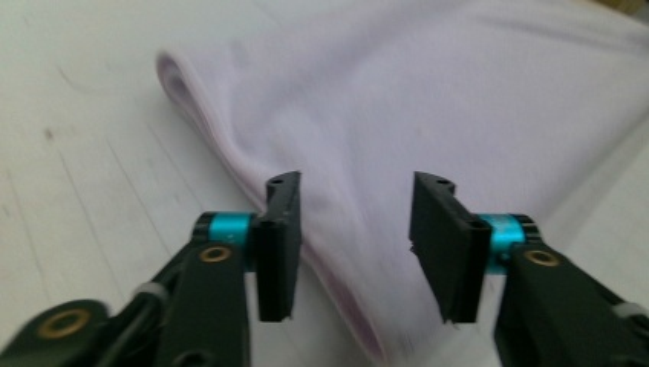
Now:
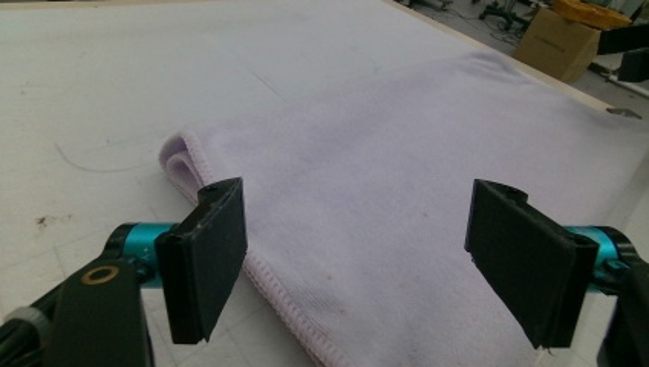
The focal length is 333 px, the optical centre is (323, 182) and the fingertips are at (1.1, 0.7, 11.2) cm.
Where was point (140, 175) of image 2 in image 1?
[137, 94]
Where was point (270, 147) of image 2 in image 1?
[262, 73]
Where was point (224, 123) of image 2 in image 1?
[219, 48]
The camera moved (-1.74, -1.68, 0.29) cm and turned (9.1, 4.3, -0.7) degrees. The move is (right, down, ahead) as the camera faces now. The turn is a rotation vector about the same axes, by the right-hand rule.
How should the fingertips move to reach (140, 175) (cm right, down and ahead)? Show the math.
Match in image 1: (137, 94)
Lens distortion: small
Corrected for the turn = (137, 94) rotated by (-9.1, -4.3, 0.7) degrees = (110, 144)
Parallax in y = 144 − 175 = -31 px
Pixels from centre = 144 − 182 = -38 px
Depth = (focal length × move down − pixels from centre × move ahead) ÷ parallax = (333 × (-1.68) − (-38) × 0.29) ÷ (-31) = (-559.44 − (-11.02)) ÷ (-31) = -548.42 ÷ (-31) = 17.7 cm
Right of the camera = (x − centre x) × depth ÷ focal length = (140 − 323) × 17.7 ÷ 333 = -9.7 cm
Down from the camera = (y − centre y) × depth ÷ focal length = (175 − 182) × 17.7 ÷ 333 = -0.4 cm
From the fingertips = (right, down, depth) − fingertips = (-9.7, -0.4, 17.7) − (1.1, 0.7, 11.2) = (-10.8, -1.1, 6.5) cm
Is that point where the fingertips would close? no
